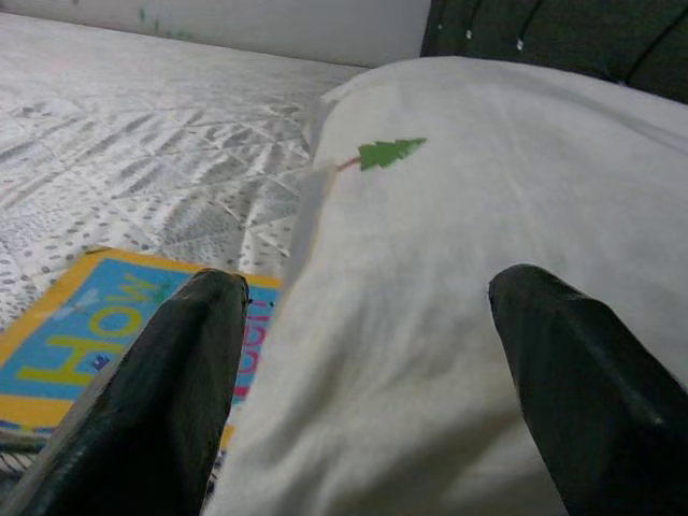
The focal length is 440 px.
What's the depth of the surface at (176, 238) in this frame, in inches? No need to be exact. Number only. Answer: 16
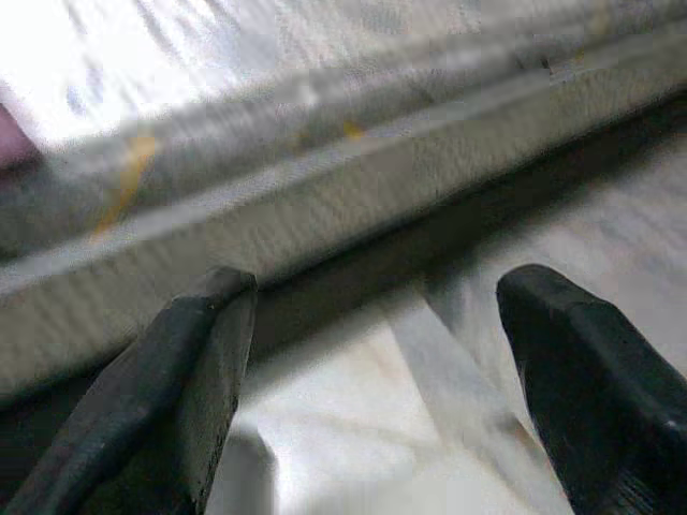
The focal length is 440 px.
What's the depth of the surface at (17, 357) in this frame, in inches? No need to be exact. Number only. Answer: 14
